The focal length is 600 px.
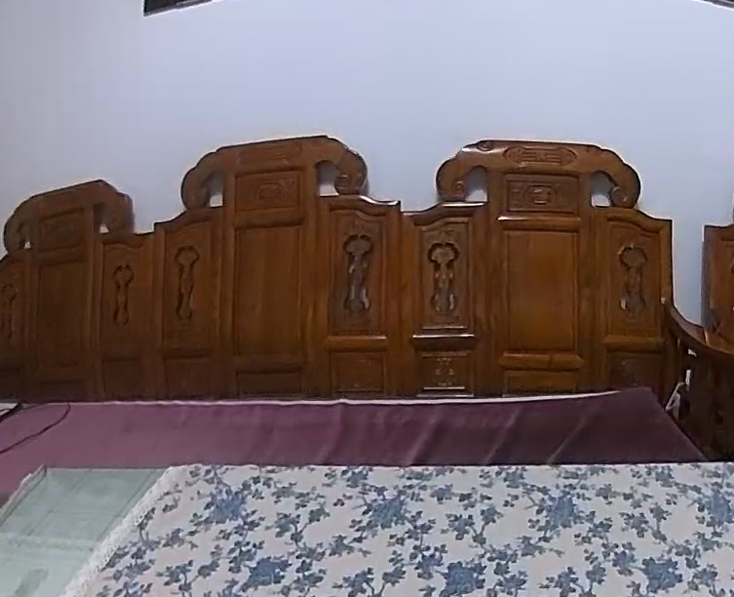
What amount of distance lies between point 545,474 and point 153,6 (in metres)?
1.680

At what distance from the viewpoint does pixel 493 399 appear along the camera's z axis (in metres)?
1.409

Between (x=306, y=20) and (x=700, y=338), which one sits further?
(x=306, y=20)

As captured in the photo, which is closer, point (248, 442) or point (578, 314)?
point (248, 442)

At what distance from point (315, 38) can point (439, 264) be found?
0.724m

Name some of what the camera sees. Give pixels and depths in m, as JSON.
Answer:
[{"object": "carved wooden sofa", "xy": [343, 331], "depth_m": 1.546}, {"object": "blue floral tablecloth", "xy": [597, 566], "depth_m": 0.593}]

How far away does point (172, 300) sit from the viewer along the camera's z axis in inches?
64.49

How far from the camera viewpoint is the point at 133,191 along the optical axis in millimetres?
1693

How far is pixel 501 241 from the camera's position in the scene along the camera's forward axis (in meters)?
1.499

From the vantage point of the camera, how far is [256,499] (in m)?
0.805

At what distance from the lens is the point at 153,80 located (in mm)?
1637

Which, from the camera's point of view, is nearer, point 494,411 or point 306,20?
point 494,411

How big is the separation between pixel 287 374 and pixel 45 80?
1.304m

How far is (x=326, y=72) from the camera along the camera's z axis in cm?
155.8

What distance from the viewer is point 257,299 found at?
5.224ft

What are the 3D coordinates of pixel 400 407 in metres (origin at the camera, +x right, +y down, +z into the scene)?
(0.077, 0.256, 1.398)

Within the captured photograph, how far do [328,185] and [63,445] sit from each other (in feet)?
3.064

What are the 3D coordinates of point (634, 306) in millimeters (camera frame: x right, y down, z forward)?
(674, 2, 1429)
